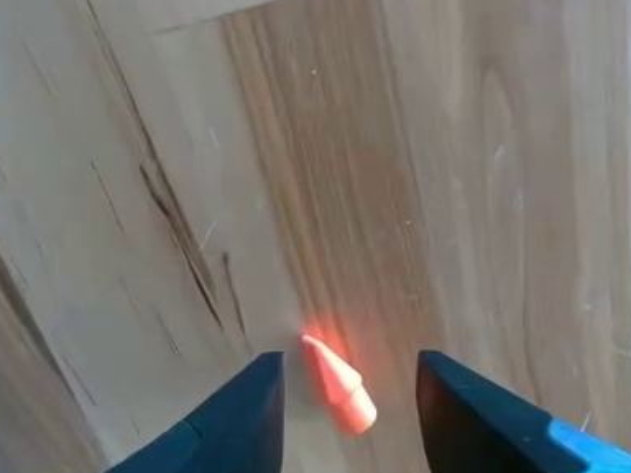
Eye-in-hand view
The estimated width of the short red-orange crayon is 1.1 cm.
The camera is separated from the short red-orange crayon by 13.0 cm.
